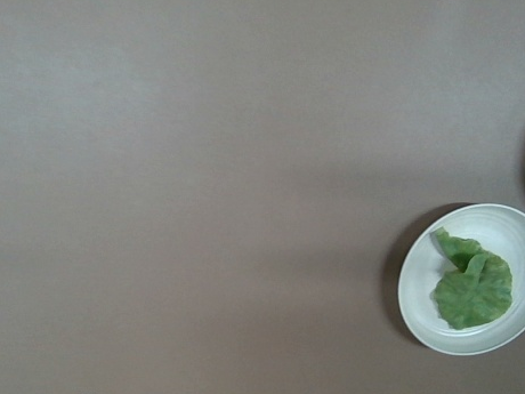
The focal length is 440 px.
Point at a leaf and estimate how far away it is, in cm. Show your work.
Location: (471, 295)
Edges: (441, 278), (512, 281)
Size in the image = sqrt((512 - 441)^2 + (281 - 278)^2) = 71 px
Actual size ≈ 9.4 cm
Depth = focal length * actual size / size in the image = 440 * 9.4 / 71 = 58.3 cm
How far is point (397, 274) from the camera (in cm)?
56.6
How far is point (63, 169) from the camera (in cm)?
50.4
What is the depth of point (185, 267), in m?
0.544
